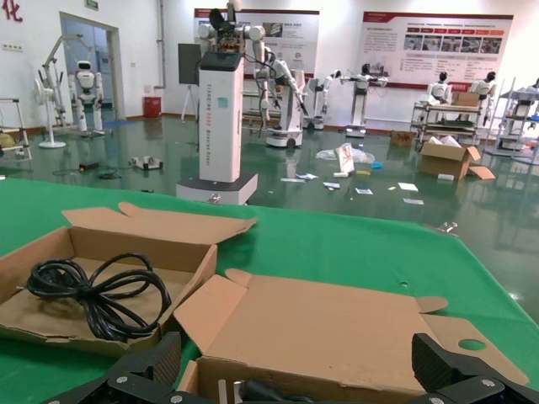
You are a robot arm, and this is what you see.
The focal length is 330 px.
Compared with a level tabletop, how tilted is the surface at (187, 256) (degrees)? About 87 deg.
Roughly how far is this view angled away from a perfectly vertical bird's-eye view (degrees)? About 69 deg.
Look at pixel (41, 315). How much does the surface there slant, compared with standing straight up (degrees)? About 88 deg.
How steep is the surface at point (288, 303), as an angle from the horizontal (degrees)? About 12 deg.
